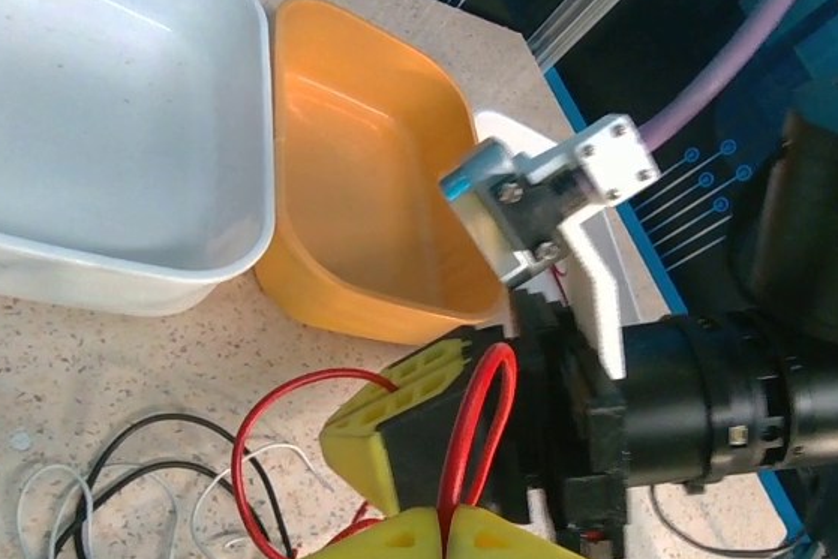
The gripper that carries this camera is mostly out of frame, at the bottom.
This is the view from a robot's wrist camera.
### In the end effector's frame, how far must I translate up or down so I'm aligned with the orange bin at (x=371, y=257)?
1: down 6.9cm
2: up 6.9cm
1: down 6.9cm

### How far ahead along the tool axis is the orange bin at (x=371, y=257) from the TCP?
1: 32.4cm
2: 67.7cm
1: 32.4cm

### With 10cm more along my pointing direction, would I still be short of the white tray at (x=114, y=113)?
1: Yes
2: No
1: Yes

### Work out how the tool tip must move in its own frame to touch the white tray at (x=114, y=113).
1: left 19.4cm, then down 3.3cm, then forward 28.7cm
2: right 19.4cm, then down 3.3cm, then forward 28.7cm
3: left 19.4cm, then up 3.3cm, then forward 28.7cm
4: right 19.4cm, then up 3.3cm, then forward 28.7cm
3: left 19.4cm, then up 3.3cm, then forward 28.7cm

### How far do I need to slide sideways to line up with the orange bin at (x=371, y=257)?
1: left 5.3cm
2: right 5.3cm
1: left 5.3cm

